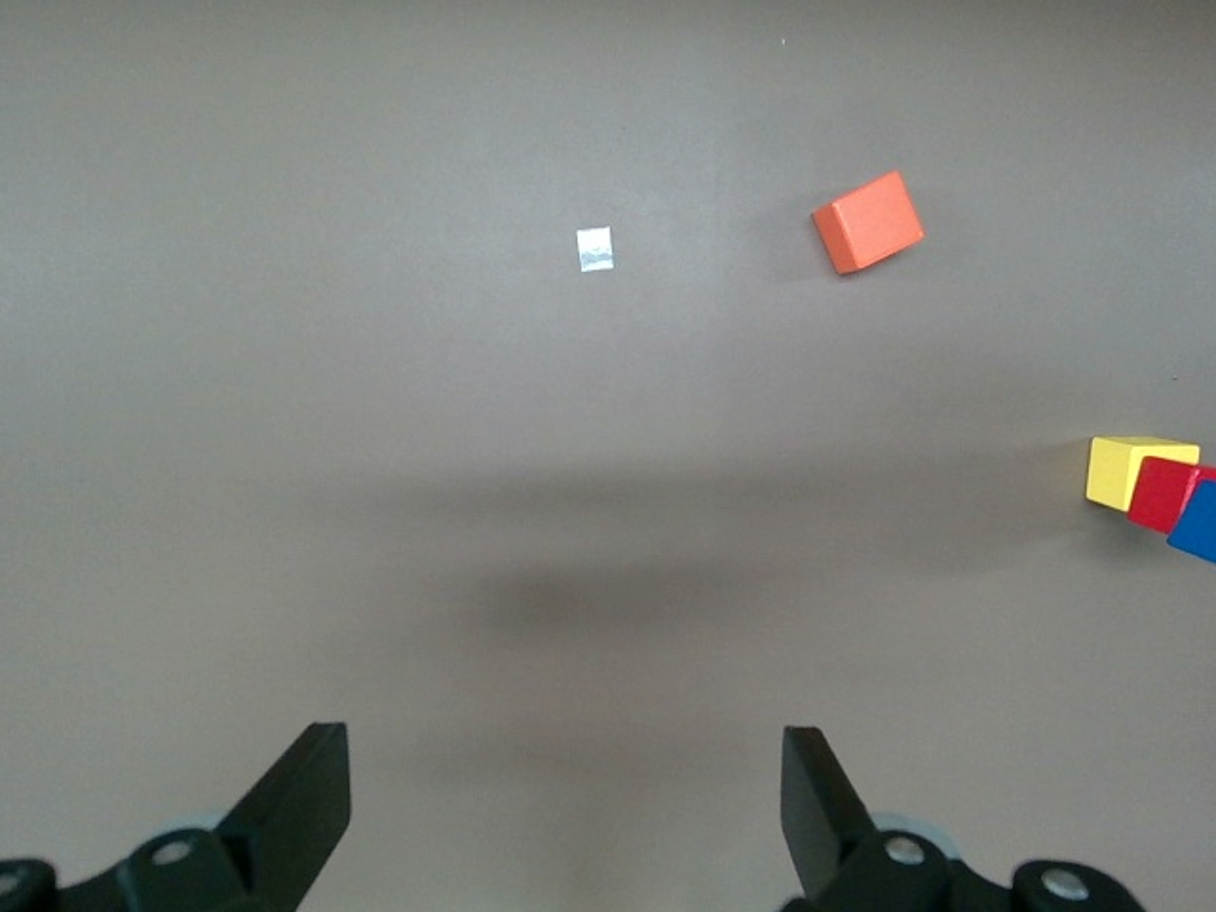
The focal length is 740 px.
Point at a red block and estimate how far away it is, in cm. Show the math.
Position in the image: (1167, 483)
Edge pixels: (1160, 531), (1180, 464)
Span in pixels = √((1180 - 1160)² + (531 - 464)²) = 70 px
Physical span ≈ 4.7 cm
Distance from the camera = focal length × physical span / span in pixels = 740 × 4.7 / 70 = 49.7 cm
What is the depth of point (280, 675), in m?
0.595
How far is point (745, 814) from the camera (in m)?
0.621
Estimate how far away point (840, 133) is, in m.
0.528
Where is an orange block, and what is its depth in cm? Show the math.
Position in the image: (871, 223)
Edge pixels: (824, 245), (910, 204)
Span in pixels = √((910 - 824)² + (245 - 204)²) = 95 px
Physical span ≈ 6.2 cm
Distance from the camera = focal length × physical span / span in pixels = 740 × 6.2 / 95 = 48.3 cm
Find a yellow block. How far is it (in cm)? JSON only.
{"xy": [1116, 456], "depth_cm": 54.5}
